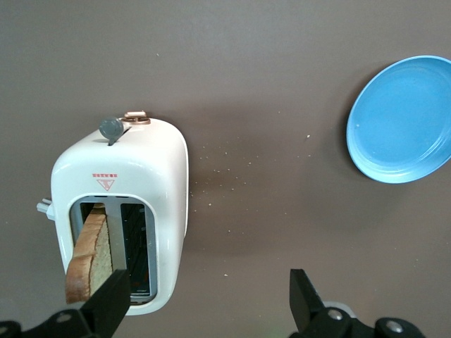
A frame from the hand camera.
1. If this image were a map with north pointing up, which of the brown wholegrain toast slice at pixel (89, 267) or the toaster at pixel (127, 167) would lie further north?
The toaster.
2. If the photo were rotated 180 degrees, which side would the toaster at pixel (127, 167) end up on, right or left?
Right.
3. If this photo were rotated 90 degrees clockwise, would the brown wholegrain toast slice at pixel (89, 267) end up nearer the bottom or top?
Top.
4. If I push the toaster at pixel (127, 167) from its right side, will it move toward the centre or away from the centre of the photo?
Away from the centre.
